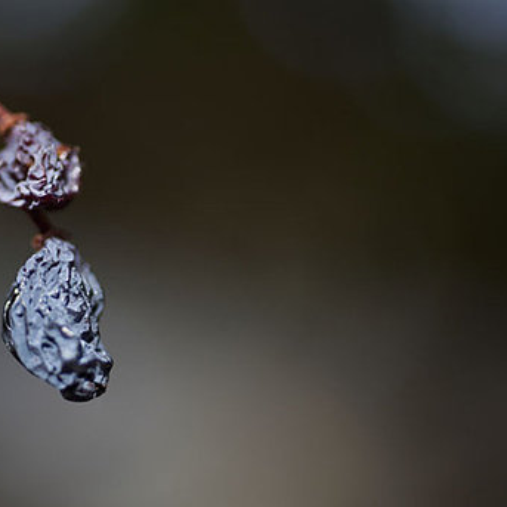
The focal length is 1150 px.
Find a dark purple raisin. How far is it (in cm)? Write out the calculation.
Location: (58, 322)
Opposite edges: (45, 241), (77, 401)
Apparent size = sqrt((77 - 45)**2 + (401 - 241)**2) = 163 px
True size ~ 1.3 cm
Distance from the camera = focal length * true size / apparent size = 1150 * 1.3 / 163 = 9.2 cm
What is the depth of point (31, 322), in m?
0.091
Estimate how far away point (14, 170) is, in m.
0.093
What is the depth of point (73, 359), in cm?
9.1
